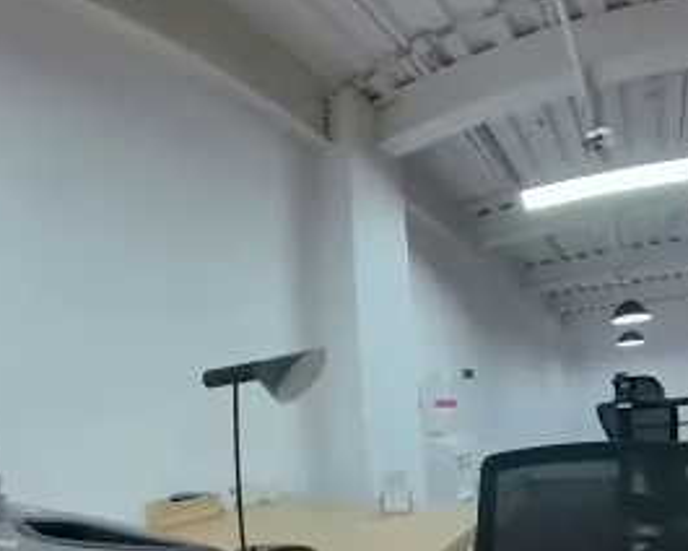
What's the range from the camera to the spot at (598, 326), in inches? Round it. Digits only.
170

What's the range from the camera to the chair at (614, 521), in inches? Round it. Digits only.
19

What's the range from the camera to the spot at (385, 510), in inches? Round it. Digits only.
42

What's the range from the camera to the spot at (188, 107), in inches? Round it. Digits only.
71

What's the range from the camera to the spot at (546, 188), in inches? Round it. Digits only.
92

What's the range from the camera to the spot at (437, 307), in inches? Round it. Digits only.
122

